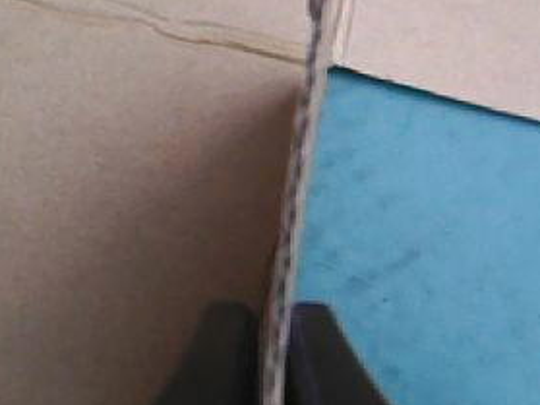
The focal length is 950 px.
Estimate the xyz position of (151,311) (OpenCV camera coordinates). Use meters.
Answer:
(-0.022, 0.020, 0.178)

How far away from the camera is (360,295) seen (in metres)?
0.183

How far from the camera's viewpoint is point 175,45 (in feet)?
0.592

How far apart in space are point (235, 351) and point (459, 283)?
0.296 feet

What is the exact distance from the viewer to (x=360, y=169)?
18.5 centimetres

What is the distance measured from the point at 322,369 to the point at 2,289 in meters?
0.091

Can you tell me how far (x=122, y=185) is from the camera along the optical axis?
178 mm

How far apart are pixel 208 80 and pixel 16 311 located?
0.055 meters

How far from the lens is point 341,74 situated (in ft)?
0.609

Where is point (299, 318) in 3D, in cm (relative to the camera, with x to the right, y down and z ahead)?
(0.3, 1.4, 11.5)

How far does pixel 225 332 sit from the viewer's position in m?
0.110

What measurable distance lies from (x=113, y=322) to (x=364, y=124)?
6.0cm

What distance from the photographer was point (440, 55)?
0.186 metres

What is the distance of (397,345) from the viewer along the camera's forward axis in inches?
7.22

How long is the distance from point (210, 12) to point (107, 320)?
6.1cm

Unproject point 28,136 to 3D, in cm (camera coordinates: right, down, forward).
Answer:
(-4.5, -1.2, 17.7)

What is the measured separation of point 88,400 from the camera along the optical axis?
0.176 meters

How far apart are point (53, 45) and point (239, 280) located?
5.6cm
